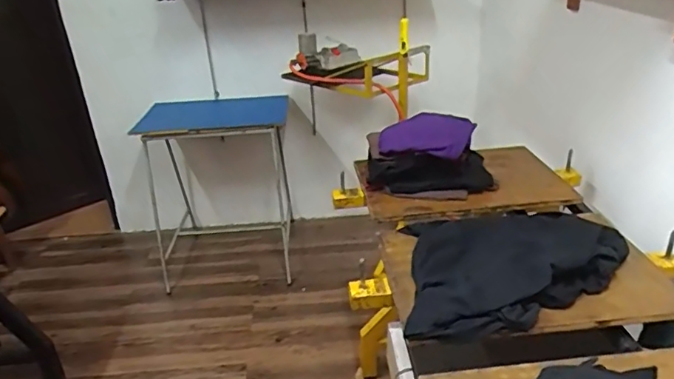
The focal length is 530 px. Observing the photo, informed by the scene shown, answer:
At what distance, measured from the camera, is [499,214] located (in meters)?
1.500

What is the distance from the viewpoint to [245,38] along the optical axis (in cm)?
283.1

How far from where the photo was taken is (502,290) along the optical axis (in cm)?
109.0

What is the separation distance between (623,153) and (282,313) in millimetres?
1581

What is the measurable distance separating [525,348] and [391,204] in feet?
1.986

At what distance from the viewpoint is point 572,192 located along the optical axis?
158.6 cm

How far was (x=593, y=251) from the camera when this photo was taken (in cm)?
116.8

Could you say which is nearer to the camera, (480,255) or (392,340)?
(480,255)

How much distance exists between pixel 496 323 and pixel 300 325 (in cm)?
146.2

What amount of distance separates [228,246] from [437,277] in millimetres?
1907

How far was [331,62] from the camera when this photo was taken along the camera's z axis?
9.162 feet

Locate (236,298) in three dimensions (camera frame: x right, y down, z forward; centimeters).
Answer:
(-48.1, 52.0, 252.8)

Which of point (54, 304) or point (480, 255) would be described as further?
point (54, 304)

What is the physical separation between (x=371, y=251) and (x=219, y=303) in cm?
84.3

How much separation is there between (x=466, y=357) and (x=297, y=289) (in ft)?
5.526

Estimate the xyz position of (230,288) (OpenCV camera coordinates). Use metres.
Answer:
(-0.536, 0.496, 2.662)

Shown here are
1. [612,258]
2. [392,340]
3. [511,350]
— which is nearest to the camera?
[511,350]

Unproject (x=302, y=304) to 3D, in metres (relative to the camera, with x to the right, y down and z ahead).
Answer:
(-0.161, 0.538, 2.483)

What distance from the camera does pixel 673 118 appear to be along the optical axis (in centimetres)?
135.1

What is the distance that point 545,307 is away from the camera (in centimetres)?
107.8

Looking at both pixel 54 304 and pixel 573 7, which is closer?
pixel 573 7

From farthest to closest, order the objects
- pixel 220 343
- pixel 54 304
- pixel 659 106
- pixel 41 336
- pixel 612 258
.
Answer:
pixel 54 304, pixel 220 343, pixel 41 336, pixel 659 106, pixel 612 258

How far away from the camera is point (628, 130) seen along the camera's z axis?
1.521m
